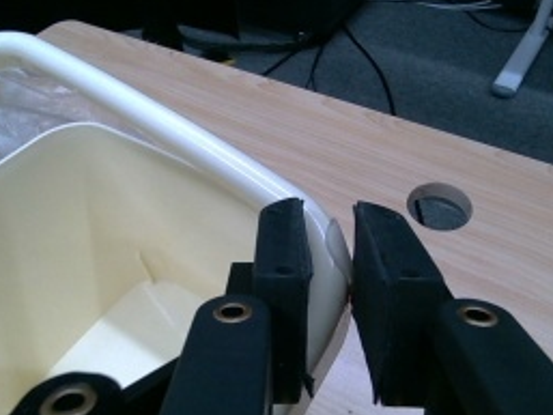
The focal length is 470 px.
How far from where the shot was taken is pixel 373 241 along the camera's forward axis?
85 millimetres

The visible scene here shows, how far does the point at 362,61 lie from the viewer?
1593 millimetres

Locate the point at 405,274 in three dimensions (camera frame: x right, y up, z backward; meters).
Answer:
(0.021, -0.011, -0.075)

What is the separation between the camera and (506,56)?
1538mm

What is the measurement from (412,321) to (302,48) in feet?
5.587

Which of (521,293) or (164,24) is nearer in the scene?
(521,293)

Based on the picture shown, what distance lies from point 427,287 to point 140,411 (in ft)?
0.149

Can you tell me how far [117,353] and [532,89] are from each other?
1510 millimetres

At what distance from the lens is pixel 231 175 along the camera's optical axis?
0.131 m

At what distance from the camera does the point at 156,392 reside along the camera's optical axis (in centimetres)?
6.4

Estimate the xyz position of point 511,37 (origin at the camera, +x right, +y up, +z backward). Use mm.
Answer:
(820, 594, -1606)

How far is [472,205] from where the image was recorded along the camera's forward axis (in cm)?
36.4

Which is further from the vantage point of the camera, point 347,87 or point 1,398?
point 347,87

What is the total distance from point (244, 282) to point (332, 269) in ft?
0.080

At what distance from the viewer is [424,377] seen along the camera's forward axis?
0.076m

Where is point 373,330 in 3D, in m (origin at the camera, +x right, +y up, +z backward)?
(0.017, -0.022, -0.082)

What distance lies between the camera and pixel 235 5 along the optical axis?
4.942ft

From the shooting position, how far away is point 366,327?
0.086m

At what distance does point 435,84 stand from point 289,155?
1.220m

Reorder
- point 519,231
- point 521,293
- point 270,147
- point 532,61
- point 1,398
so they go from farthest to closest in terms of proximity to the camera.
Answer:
1. point 532,61
2. point 270,147
3. point 519,231
4. point 521,293
5. point 1,398

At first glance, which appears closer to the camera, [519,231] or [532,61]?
[519,231]

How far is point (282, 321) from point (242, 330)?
0.038 ft

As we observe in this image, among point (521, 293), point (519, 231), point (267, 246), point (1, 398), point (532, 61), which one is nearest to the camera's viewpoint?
point (267, 246)
